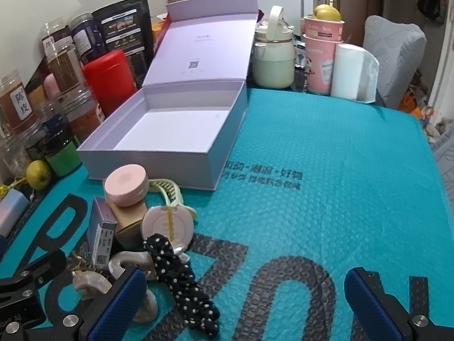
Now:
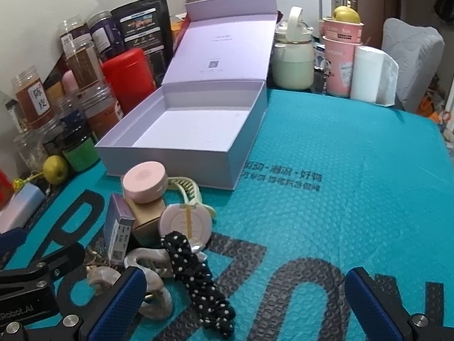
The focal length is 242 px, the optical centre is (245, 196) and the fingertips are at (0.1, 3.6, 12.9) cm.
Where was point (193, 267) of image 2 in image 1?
[176, 269]
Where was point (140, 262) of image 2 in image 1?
[124, 265]
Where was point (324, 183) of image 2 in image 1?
[305, 181]
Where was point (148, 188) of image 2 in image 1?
[129, 191]
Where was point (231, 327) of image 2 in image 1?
[216, 327]
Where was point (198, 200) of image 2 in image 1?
[180, 202]
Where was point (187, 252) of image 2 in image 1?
[169, 254]
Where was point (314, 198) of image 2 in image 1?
[294, 196]
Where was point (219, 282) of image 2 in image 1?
[203, 283]
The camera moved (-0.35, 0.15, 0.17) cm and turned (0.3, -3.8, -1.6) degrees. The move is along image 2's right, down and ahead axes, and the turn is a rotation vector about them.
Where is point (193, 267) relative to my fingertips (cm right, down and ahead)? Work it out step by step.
Match in image 1: (176, 269)
Lens distortion: small
Without the rotation = (176, 269) rotated by (-0.3, 3.8, 1.6) degrees = (191, 267)
Shift in x = 191 − 193 = -2 px, too small to triangulate
Depth by eye ≈ 19.2 cm
Right of the camera ≈ -4.3 cm
Down from the camera ≈ 5.9 cm
From the fingertips = (right, down, depth) − fingertips = (-4.3, 5.9, 19.2) − (0.1, 3.6, 12.9) = (-4.4, 2.3, 6.3) cm
Between the fingers? no
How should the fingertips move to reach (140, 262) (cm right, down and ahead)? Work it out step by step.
Match in image 1: (124, 265)
Lens distortion: too large to triangulate
Depth by eye ≈ 20.8 cm
Right of the camera ≈ -9.9 cm
Down from the camera ≈ 6.2 cm
From the fingertips = (right, down, depth) − fingertips = (-9.9, 6.2, 20.8) − (0.1, 3.6, 12.9) = (-10.0, 2.6, 7.9) cm
Between the fingers? no
